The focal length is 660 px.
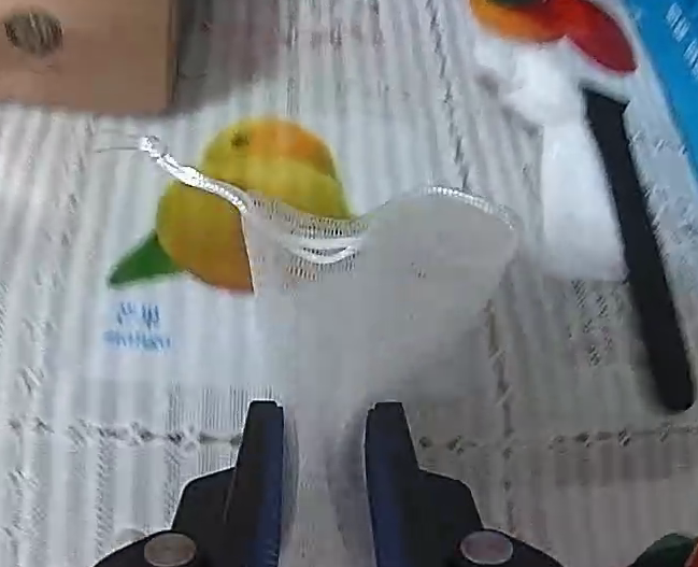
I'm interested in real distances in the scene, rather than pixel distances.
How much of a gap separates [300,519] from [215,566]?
7.3 centimetres

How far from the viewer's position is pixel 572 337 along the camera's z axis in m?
0.19

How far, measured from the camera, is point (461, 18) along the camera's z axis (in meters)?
0.25

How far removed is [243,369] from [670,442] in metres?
0.13

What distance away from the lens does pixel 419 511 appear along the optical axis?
88 mm

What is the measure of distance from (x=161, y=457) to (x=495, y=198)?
0.13 m

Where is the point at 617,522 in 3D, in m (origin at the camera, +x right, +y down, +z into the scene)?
(0.077, 0.068, 0.169)

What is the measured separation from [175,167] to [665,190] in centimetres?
18.1

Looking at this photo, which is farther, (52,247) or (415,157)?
(415,157)

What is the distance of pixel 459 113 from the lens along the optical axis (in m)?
0.23

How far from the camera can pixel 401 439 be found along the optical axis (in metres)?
0.11

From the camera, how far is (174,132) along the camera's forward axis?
19.5 centimetres

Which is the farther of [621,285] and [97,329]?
[621,285]

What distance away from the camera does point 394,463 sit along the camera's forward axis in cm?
10.1

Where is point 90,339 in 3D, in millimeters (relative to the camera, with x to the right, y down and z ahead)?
(-65, 15, 159)

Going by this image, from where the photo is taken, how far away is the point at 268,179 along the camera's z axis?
195mm

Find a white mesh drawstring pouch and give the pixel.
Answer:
(388, 283)

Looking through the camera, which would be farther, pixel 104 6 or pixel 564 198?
pixel 564 198
